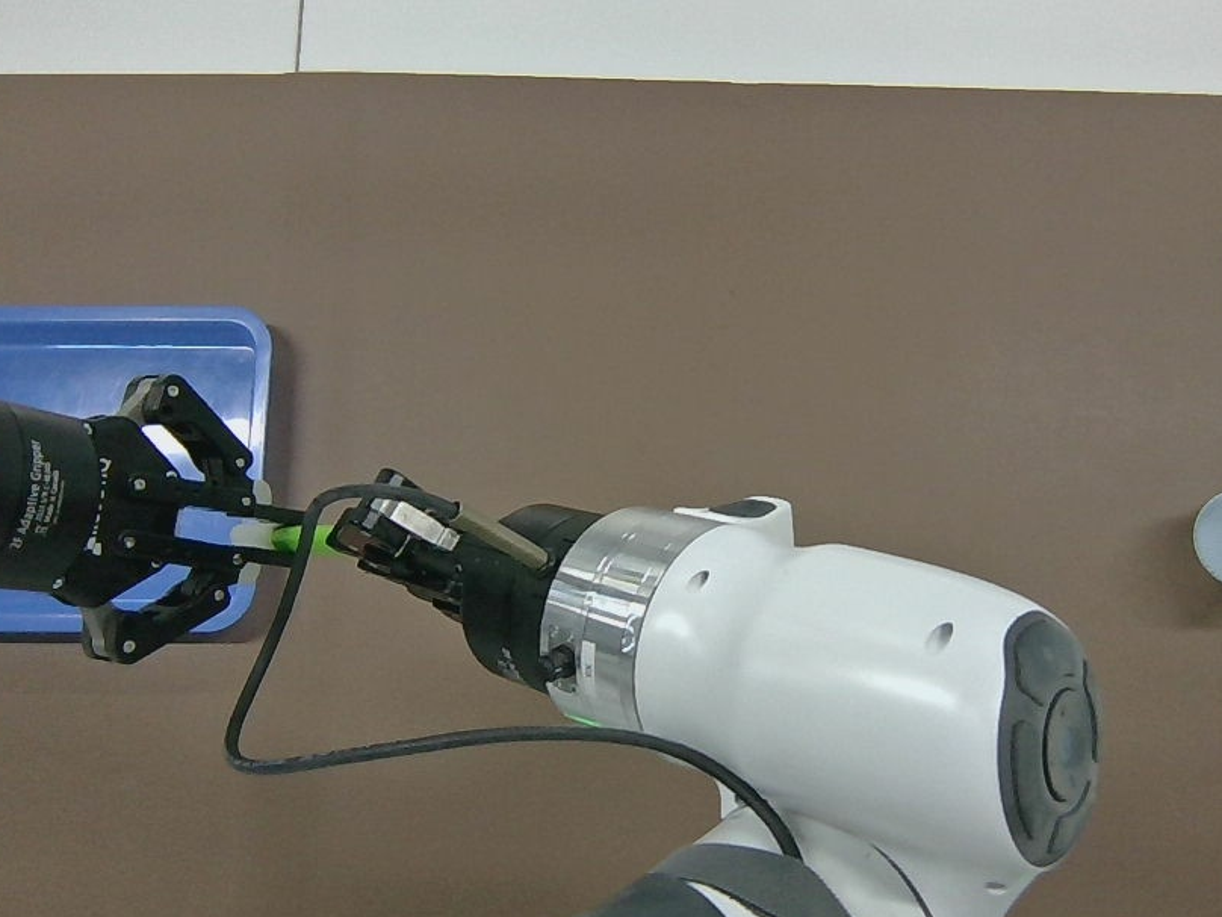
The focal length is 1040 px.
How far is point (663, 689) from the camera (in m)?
0.341
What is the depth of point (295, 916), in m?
0.822
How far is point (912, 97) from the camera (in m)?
0.934
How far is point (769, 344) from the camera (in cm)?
89.8
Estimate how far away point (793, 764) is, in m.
0.312
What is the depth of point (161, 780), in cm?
83.3
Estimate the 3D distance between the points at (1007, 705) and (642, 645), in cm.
12.2
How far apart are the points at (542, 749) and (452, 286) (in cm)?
40.3
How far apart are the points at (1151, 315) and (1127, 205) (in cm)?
10.5
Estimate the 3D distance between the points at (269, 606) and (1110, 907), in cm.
72.8
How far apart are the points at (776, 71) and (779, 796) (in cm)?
76.7
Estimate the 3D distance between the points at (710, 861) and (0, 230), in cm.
92.3
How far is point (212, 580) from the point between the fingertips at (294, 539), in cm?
5.6
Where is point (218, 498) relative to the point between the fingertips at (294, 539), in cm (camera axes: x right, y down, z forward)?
-1.4, -2.3, -5.4
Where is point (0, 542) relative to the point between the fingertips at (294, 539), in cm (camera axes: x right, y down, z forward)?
-4.7, -0.7, -15.7
